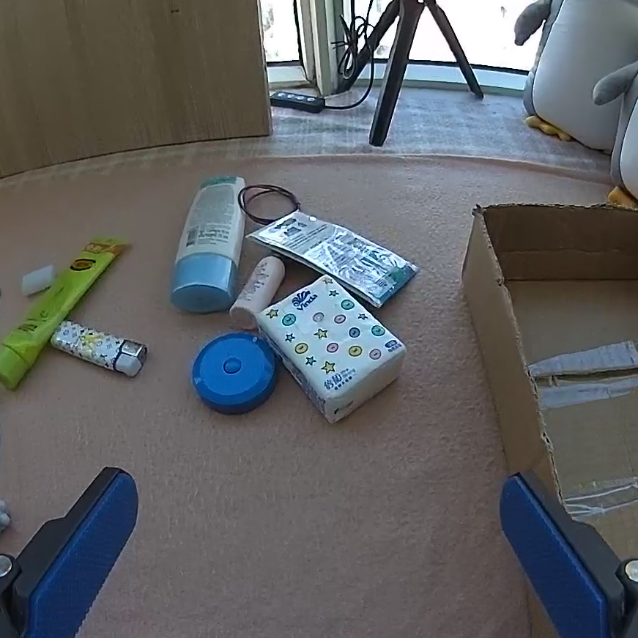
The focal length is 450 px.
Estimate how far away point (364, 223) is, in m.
0.342
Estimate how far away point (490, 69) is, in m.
0.487
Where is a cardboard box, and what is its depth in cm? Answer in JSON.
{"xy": [633, 390], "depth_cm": 23.6}
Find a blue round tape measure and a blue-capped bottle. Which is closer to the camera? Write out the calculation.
Blue round tape measure: pixel (234, 369), depth ≈ 25.7 cm
Blue-capped bottle: pixel (206, 257), depth ≈ 29.3 cm
Comparison: 25.7 < 29.3
Closer to the camera: blue round tape measure
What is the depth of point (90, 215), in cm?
38.7
